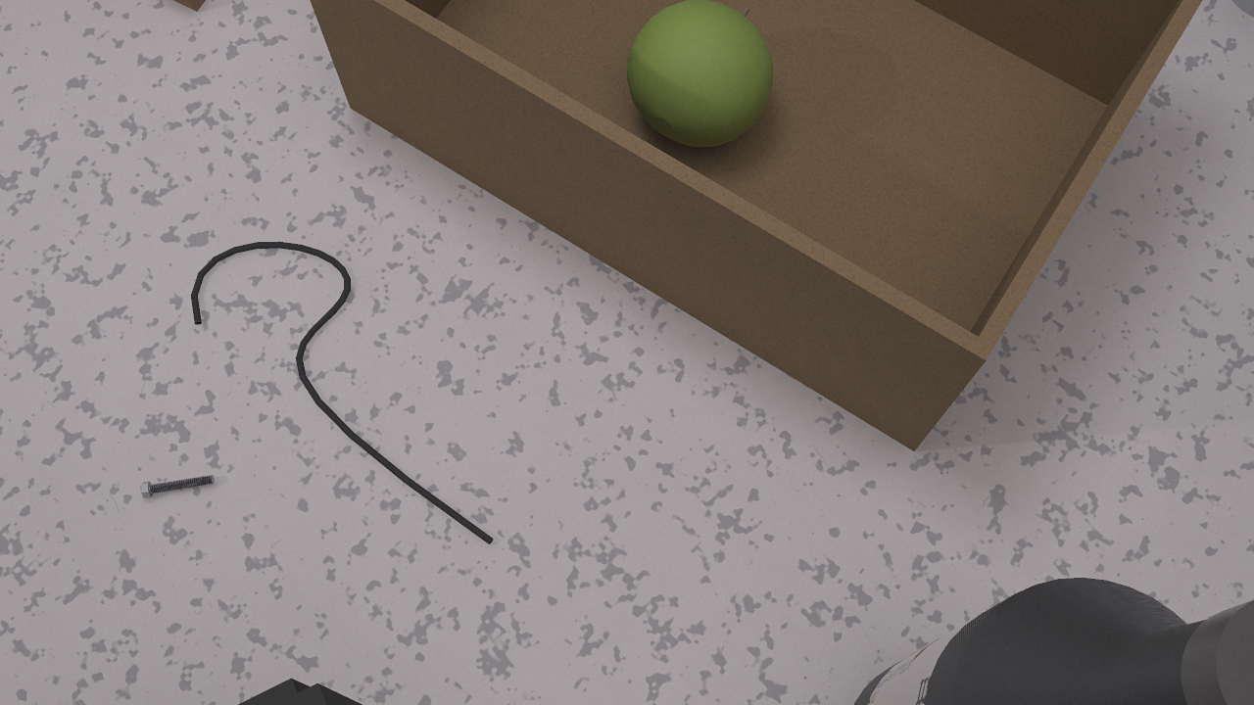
Operator: Pixel (1005,258) is how far from the camera in centimeters? Leave out the unit.
Robot: 60.7
Operator: What is the depth value of pixel (792,64) in centimeters? Leave out the unit.
Robot: 63.9
Operator: Estimate how far pixel (31,698) lies from the bolt located at (174,485) in the physical scene. Answer in centimeters. Leave out the unit.
Robot: 9.9
